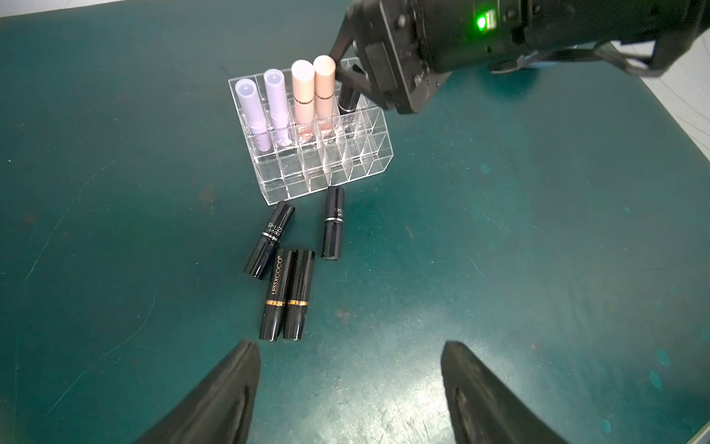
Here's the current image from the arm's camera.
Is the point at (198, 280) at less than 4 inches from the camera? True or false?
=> False.
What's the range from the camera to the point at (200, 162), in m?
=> ~0.276 meters.
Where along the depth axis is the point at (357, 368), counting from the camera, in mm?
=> ~241 millimeters.
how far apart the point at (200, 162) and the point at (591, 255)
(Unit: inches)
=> ~19.1 inches.
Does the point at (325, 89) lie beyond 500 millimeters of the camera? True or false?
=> False.
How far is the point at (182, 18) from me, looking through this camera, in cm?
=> ~32.9 centimeters.
